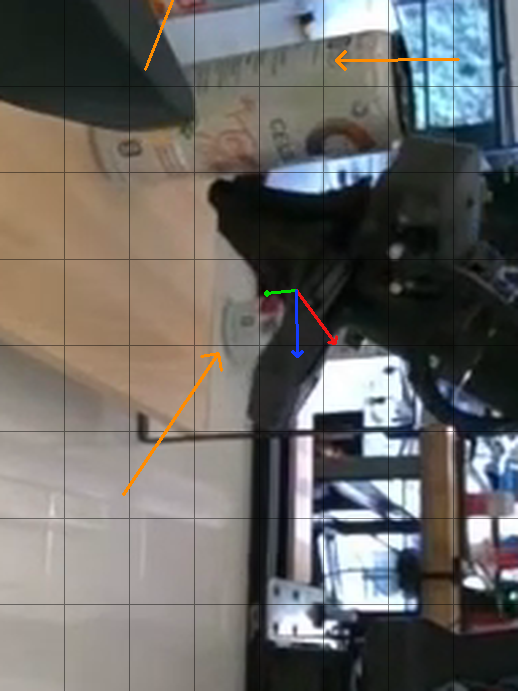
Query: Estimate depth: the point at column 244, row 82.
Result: Somewhere near 0.426 m.
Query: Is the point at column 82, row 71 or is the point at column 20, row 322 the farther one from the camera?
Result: The point at column 20, row 322, by depth.
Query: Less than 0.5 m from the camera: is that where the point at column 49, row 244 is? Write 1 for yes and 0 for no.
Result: 1
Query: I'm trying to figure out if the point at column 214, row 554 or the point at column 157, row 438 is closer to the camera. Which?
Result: Pretty sure it's the point at column 157, row 438.
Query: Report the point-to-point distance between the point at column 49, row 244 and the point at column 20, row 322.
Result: They're about 0.045 m apart.
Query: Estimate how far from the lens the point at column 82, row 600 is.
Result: Depth: 0.498 m.
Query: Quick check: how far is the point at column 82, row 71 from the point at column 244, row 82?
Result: The distance is about 0.348 m.
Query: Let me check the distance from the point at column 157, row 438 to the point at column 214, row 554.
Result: 0.141 m
